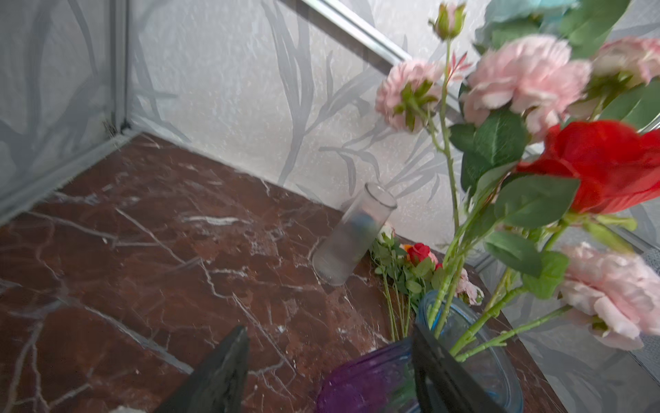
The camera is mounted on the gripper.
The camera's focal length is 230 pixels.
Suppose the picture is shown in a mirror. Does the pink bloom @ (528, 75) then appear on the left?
Yes.
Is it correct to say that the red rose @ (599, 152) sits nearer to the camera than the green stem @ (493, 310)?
Yes.
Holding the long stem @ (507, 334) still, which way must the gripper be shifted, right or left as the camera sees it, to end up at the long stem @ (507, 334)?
Right.
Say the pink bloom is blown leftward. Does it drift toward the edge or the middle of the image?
The middle.
